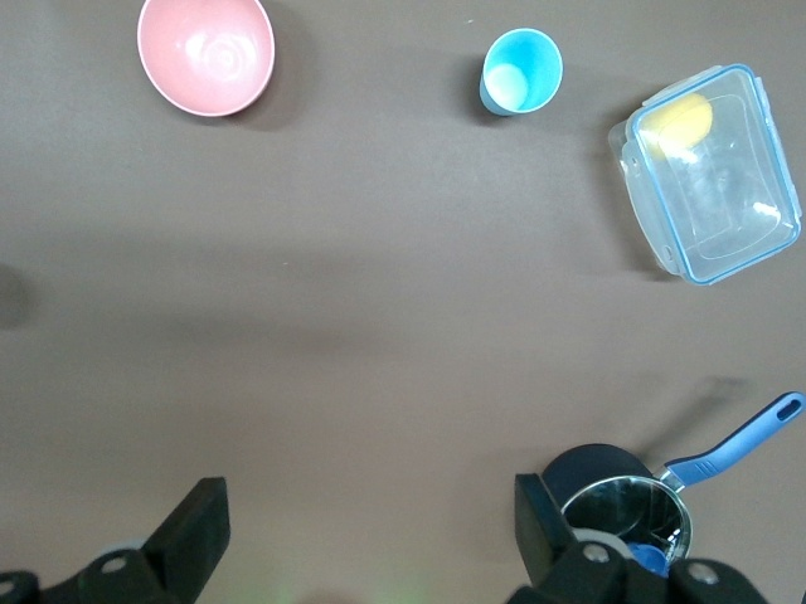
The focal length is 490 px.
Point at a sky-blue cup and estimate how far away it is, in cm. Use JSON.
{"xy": [522, 74], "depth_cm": 53.0}
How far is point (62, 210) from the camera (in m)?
0.560
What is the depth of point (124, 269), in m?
0.576
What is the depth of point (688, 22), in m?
0.529
